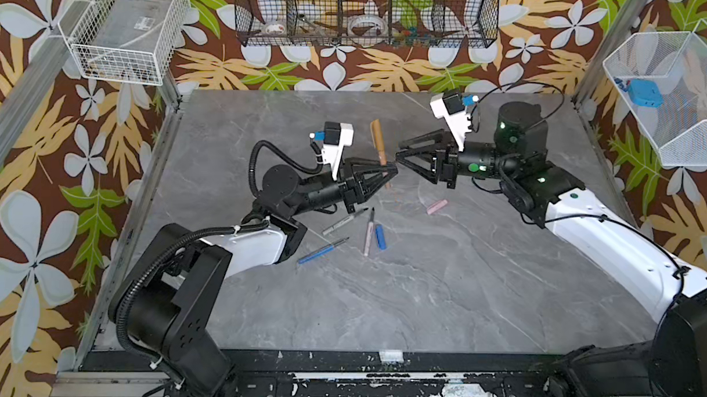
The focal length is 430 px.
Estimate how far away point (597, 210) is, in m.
0.542
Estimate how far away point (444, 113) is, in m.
0.651
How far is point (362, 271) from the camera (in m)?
0.911
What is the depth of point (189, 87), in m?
1.249
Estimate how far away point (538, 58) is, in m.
1.156
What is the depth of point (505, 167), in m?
0.647
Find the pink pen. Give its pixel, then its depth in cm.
(368, 245), 94.0 cm
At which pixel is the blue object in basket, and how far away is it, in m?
(645, 93), 0.871 m
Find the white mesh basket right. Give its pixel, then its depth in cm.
(699, 122), 67.5 cm
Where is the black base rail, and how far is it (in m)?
(335, 386), 0.773 m
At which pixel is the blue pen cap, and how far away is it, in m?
(379, 230), 0.963 m
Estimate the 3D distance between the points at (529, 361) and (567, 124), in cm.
64.4
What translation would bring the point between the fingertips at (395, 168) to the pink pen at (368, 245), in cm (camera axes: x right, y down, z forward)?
-3.9, 18.4, 20.2
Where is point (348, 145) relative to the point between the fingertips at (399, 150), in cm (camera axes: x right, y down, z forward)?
-8.5, -0.9, -2.5
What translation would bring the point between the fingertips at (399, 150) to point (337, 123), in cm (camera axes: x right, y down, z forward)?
-10.3, -4.5, -2.1
